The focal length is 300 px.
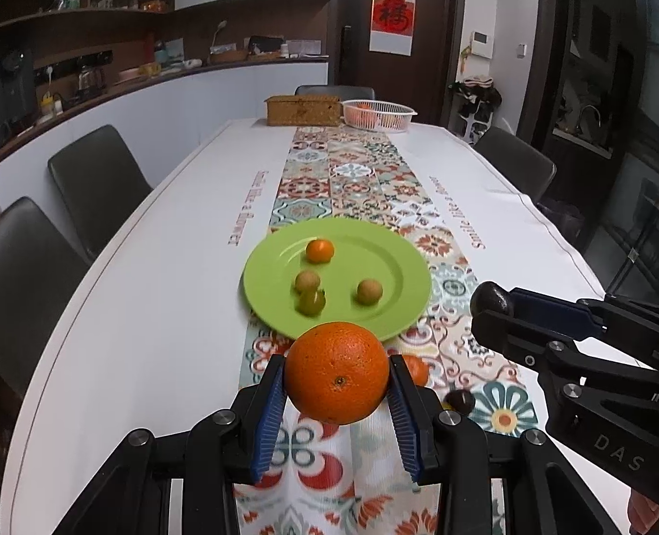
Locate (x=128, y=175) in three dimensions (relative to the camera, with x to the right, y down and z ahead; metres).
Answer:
(-0.758, -0.358, 0.900)

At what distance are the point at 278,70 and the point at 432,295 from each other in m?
1.843

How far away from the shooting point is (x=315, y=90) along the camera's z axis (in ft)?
3.750

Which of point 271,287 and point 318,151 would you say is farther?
point 318,151

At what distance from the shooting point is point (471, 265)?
0.396 m

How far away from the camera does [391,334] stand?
27.6cm

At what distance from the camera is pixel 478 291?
0.144m

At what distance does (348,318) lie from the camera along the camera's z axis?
310 millimetres

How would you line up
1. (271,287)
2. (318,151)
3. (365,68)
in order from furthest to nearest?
(365,68), (318,151), (271,287)

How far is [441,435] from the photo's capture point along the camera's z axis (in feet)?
0.230

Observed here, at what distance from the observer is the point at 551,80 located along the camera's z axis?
118.9cm

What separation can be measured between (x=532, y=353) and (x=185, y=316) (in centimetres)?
32.9

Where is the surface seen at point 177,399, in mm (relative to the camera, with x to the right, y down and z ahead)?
(-145, 121, 233)

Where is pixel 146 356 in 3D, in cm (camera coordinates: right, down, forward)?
(-19.8, 9.2, 26.6)

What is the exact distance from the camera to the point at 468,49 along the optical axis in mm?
1627

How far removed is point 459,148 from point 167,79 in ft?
5.020

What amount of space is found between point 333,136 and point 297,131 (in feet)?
0.438

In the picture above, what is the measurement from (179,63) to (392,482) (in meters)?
2.379

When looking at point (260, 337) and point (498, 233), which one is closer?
point (260, 337)

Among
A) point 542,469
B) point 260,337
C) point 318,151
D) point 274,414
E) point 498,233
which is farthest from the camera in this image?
point 318,151

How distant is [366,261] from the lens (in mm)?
381

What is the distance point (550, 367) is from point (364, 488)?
17.7cm

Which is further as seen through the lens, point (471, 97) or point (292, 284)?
point (471, 97)
